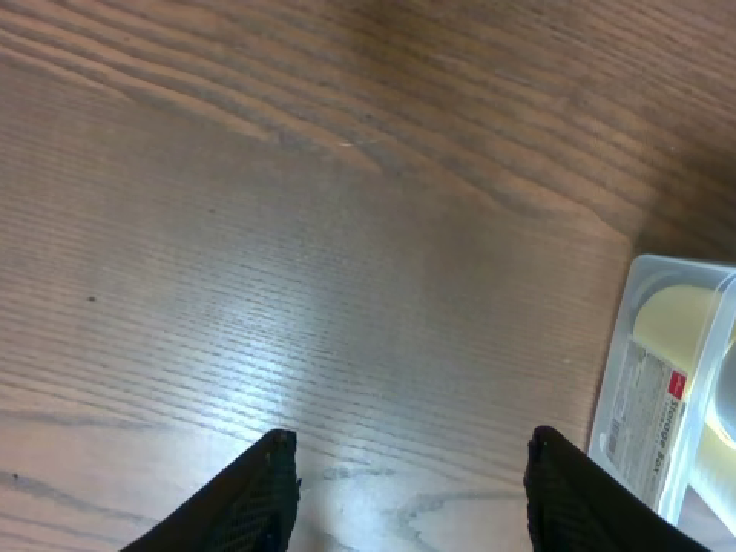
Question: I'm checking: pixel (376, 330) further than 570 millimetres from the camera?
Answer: no

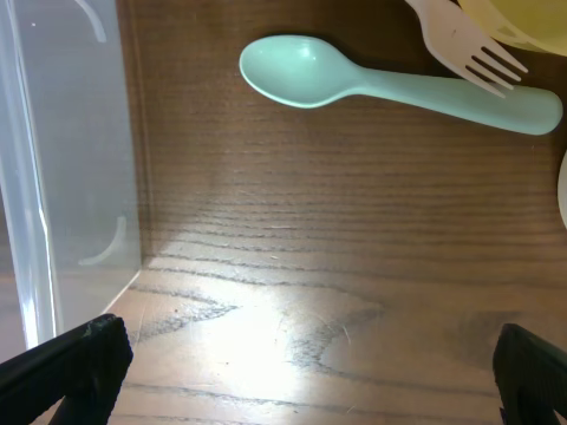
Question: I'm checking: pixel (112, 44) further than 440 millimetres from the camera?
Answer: no

